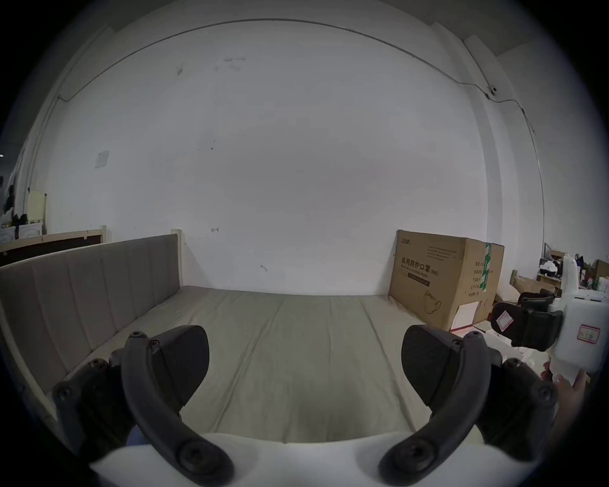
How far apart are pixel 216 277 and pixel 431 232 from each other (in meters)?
1.664

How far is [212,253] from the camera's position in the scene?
1069mm

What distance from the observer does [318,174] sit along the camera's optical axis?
109.9 cm

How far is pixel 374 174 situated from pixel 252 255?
0.988 metres

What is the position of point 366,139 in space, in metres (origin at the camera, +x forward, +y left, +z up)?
(1.104, -0.439, 0.749)

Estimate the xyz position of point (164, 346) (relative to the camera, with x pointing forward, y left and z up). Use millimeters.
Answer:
(46, 52, -38)

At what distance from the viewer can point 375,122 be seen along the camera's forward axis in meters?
1.094

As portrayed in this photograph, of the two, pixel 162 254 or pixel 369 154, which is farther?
pixel 369 154

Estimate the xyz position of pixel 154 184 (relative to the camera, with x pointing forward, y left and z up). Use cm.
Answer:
(94.5, 106.5, 42.7)

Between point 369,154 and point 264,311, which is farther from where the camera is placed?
point 369,154

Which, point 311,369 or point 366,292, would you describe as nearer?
point 311,369

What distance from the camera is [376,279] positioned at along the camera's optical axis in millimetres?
1236

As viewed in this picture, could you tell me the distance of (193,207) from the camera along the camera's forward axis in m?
1.017

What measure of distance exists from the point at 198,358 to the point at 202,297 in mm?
1047

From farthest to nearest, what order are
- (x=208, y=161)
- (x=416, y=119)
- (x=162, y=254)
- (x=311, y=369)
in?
(x=416, y=119)
(x=208, y=161)
(x=162, y=254)
(x=311, y=369)

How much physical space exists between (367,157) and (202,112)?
1.231m

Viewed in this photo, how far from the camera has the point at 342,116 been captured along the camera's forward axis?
106.5 cm

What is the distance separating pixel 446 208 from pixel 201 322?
1.901 metres

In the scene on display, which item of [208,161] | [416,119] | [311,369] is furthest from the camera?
[416,119]

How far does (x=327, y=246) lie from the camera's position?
1.160 meters

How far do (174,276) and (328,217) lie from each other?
105.8 cm

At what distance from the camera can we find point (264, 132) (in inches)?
40.10

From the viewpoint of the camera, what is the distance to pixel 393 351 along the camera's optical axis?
1.900 feet
